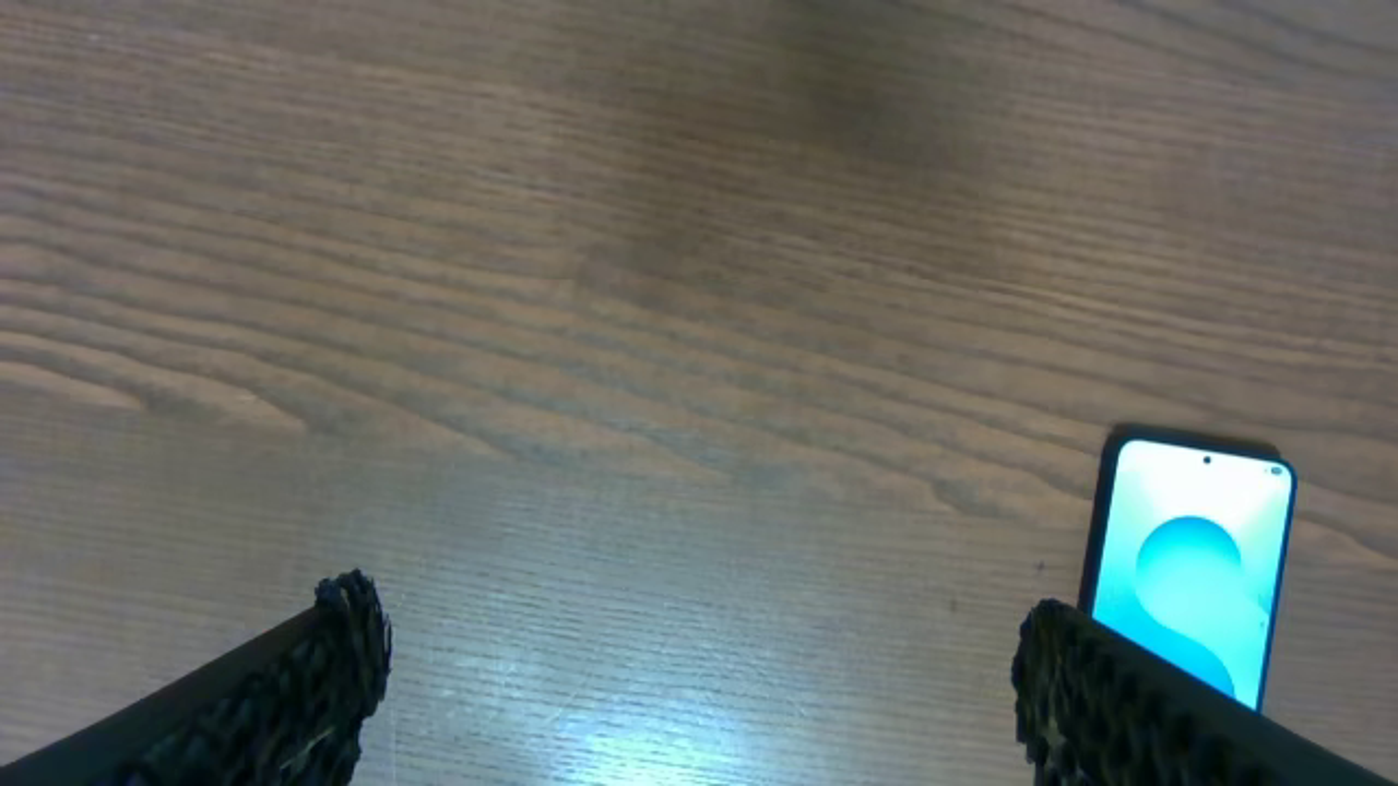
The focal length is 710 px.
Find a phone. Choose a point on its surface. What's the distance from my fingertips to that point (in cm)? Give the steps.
Where the fingertips would meet: pixel (697, 645), depth ≈ 9.5 cm
Phone: pixel (1195, 492), depth ≈ 27.5 cm
Forward = object depth - fingertip depth = 27.5 - 9.5 = 18.0 cm
Right of the fingertips ≈ 19.3 cm
Down from the fingertips ≈ 0.5 cm
Straight-line distance = √(forward² + right² + down²) = √(18.0² + 19.3² + 0.5²) = 26.4 cm
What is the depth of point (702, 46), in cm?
27.4
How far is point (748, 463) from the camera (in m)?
0.274
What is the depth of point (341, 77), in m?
0.267
